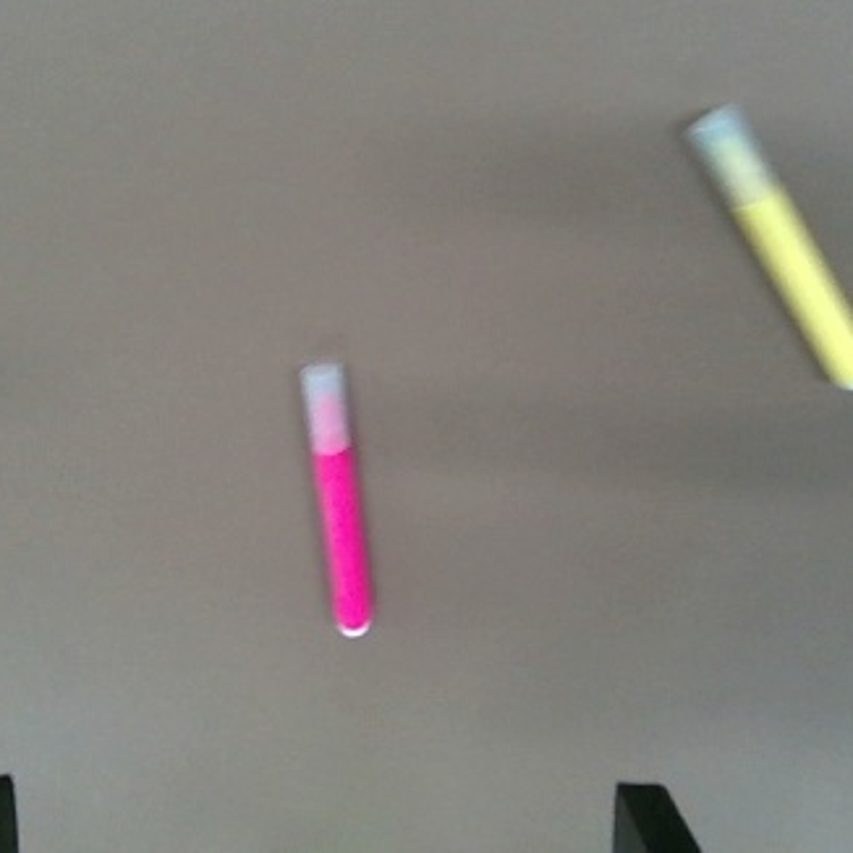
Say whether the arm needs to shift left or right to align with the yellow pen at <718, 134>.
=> Right.
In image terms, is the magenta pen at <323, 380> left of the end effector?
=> Yes.
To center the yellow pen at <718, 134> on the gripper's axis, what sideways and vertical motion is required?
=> 13.2 cm right, 14.6 cm up.
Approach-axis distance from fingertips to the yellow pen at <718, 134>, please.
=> 22.0 cm.
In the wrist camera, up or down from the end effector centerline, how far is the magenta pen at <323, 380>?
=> 5.4 cm up.
